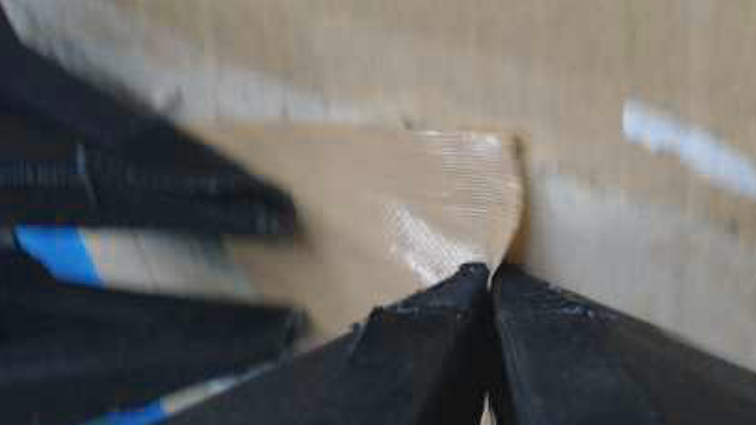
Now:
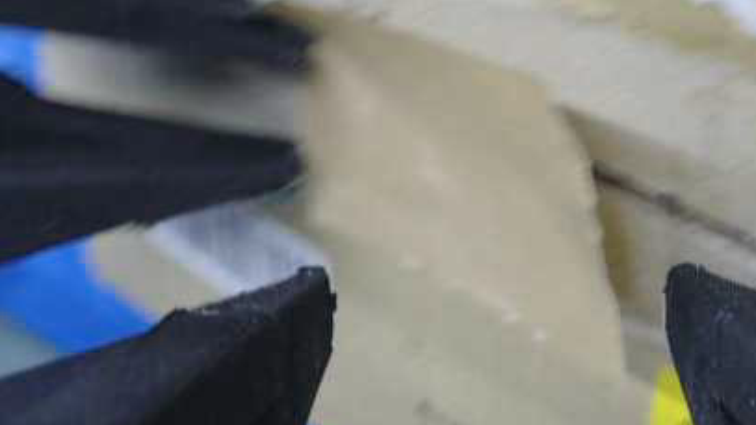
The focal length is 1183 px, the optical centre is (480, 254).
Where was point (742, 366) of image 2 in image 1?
on the gripper
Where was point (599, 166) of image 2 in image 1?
hidden
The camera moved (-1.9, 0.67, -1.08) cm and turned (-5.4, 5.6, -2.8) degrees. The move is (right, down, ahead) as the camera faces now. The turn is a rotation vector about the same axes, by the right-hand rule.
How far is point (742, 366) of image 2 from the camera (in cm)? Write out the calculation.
Match in image 1: it moves with the camera, so can't triangulate
Depth ≈ 11.6 cm
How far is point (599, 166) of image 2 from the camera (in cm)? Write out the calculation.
Match in image 1: hidden, so can't triangulate
Depth ≈ 16.3 cm
